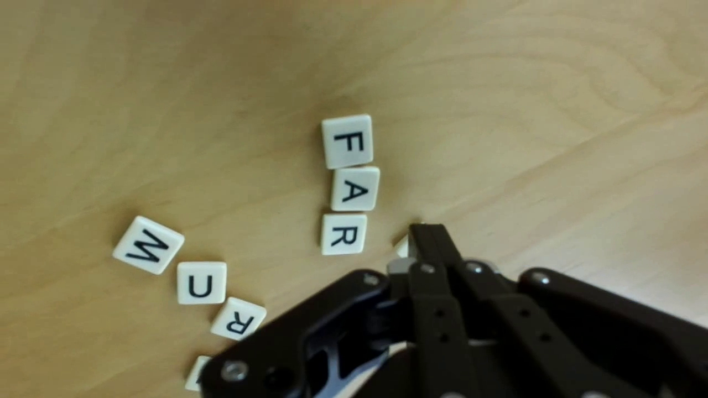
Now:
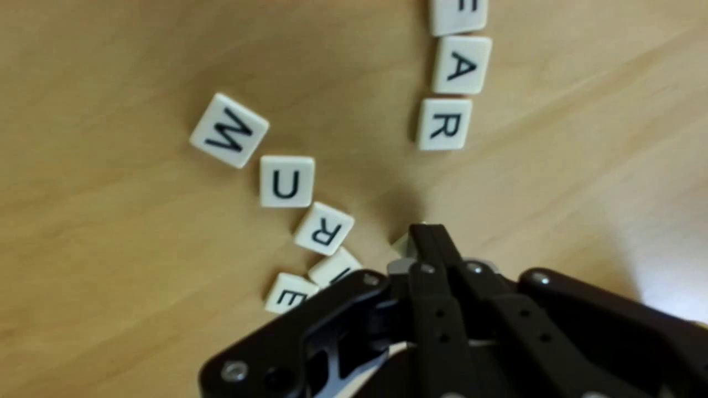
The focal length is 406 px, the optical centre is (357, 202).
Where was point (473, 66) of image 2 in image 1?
[365, 190]
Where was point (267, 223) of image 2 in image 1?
[185, 317]
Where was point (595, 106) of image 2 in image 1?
[482, 215]
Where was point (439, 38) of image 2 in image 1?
[334, 170]
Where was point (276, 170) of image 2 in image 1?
[191, 275]
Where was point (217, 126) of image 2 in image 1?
[136, 243]
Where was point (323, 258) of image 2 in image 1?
hidden
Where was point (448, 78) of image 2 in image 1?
[343, 200]
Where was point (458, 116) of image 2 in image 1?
[355, 228]
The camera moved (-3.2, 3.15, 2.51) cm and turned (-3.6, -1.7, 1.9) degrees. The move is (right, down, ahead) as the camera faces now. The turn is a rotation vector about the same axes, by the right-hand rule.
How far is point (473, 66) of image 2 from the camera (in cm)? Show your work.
Match in image 1: (365, 190)
Lens distortion: small
Without the rotation = (365, 190) rotated by (3.6, 1.7, -1.9) degrees = (376, 164)
Parallax in y = 164 - 66 = 98 px
Pixels from centre = 164 - 202 = -38 px
Depth = (focal length * move down - pixels from centre * move ahead) / parallax = (406 * 3.15 - (-38) * 2.51) / 98 = (1278.9 - (-95.38)) / 98 = 1374.28 / 98 = 14.0 cm
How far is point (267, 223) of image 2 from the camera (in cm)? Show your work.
Match in image 1: (185, 317)
Lens distortion: small
Without the rotation = (185, 317) rotated by (3.6, 1.7, -1.9) degrees = (205, 294)
Parallax in y = 294 - 223 = 71 px
Pixels from centre = 294 - 202 = 92 px
Depth = (focal length * move down - pixels from centre * move ahead) / parallax = (406 * 3.15 - 92 * 2.51) / 71 = (1278.9 - 230.92) / 71 = 1047.98 / 71 = 14.8 cm
